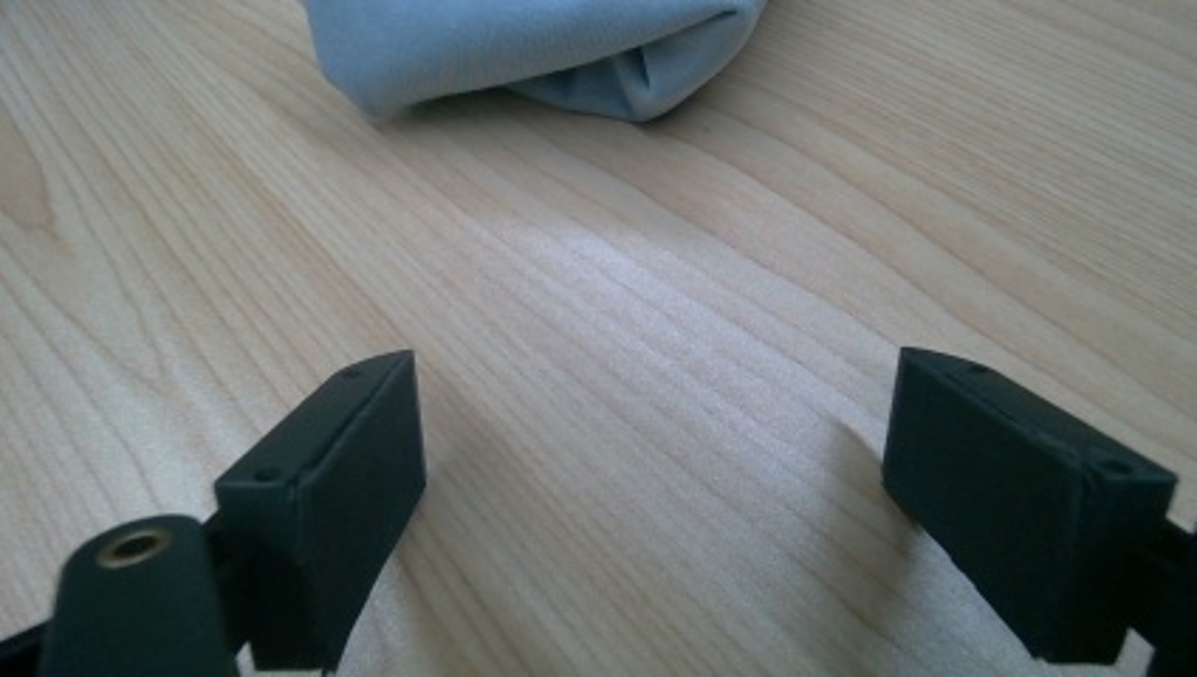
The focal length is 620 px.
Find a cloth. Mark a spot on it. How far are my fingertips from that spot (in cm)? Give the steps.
Where the fingertips would meet: at (645, 373), depth ≈ 11.2 cm
Cloth: at (540, 46), depth ≈ 11.6 cm
Ahead = object depth − fingertip depth = 11.6 − 11.2 = 0.4 cm
Right of the fingertips ≈ -2.0 cm
Down from the fingertips ≈ -6.2 cm
Total distance = √(ahead² + right² + down²) = √(0.4² + (-2.0)² + (-6.2)²) = 6.5 cm
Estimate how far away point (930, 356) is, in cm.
8.3
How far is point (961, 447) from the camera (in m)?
0.072
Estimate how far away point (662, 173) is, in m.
0.133
